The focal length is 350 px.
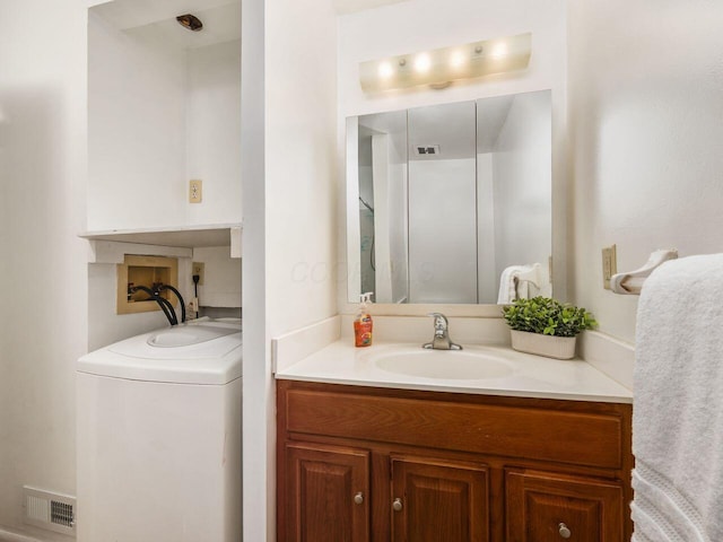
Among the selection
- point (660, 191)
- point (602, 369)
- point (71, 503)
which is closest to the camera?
point (660, 191)

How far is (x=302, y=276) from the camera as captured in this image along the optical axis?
1.25 meters

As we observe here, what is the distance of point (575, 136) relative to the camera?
4.31 ft

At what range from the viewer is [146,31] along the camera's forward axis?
4.87ft

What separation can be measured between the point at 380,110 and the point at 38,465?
2.09m

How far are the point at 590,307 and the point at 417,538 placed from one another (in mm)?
912

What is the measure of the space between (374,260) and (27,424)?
1.60 meters

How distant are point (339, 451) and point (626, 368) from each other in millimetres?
786

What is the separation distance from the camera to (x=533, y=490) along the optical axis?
0.85m

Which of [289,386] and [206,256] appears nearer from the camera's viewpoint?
[289,386]

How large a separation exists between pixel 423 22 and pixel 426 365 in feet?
4.92

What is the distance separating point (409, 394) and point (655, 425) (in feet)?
1.77

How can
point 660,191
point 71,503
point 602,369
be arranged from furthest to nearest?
point 71,503
point 602,369
point 660,191

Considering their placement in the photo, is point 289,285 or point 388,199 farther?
point 388,199

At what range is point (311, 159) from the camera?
4.39ft

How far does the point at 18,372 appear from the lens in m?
1.45

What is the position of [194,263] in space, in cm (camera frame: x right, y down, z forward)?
(-81, -4, 169)

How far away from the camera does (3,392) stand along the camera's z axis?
1479 millimetres

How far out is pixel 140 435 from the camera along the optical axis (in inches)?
40.4

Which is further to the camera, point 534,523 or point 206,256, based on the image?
point 206,256

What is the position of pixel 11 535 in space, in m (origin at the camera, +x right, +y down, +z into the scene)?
(-1.43, 1.08, 1.42)

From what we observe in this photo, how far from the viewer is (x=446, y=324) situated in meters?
1.35

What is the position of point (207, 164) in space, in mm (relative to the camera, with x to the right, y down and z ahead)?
(-741, -513, 1670)
